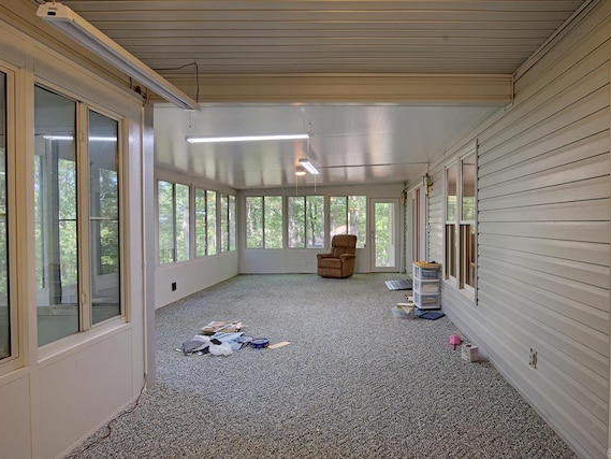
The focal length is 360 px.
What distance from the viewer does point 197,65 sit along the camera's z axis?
8.57 feet

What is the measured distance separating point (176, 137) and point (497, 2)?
3.38m

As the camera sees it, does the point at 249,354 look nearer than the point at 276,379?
No

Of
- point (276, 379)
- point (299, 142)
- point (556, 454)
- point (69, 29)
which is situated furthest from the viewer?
point (299, 142)

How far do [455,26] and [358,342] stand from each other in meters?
3.09

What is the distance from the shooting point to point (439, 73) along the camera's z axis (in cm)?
271

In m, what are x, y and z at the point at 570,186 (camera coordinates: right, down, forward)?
(1.54, -0.25, 2.07)

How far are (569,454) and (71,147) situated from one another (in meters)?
3.40

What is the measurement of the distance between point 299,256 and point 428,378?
7.07 metres

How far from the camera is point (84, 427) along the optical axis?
222cm

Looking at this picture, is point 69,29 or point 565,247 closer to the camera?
point 69,29

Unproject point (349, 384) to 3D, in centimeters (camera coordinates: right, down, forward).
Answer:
(36, 125, 292)

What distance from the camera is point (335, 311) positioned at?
547cm

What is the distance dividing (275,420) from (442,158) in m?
4.32

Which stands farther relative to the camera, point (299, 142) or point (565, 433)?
point (299, 142)

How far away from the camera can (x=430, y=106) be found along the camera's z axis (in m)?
3.02

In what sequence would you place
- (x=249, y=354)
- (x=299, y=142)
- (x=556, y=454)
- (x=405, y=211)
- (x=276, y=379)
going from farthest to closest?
1. (x=405, y=211)
2. (x=299, y=142)
3. (x=249, y=354)
4. (x=276, y=379)
5. (x=556, y=454)

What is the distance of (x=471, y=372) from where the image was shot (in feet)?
10.2

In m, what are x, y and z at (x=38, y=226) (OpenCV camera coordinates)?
(-1.47, -0.02, 2.04)

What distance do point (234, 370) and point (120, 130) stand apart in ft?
7.13

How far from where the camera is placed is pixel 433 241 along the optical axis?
6137mm

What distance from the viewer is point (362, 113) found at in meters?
3.39

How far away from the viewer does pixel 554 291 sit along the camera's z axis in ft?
7.37
